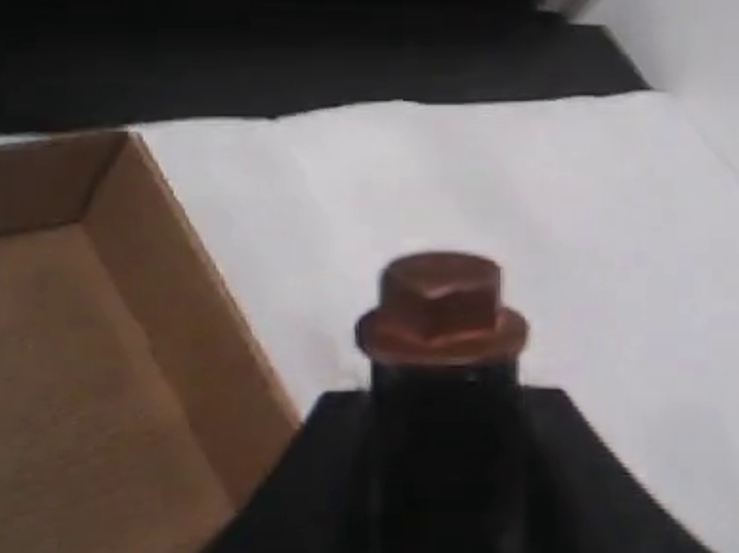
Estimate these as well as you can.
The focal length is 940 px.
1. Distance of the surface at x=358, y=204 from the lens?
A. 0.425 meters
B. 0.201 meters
A.
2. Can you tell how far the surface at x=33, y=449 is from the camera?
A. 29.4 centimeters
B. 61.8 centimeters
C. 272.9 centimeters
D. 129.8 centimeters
A.
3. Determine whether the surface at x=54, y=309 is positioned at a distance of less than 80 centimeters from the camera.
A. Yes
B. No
A.
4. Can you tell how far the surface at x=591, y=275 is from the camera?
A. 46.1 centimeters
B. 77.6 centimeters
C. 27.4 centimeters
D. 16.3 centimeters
A.
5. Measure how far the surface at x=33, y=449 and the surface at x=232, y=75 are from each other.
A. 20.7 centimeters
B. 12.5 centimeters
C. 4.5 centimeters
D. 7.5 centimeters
A.
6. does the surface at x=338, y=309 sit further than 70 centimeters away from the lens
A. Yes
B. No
B.
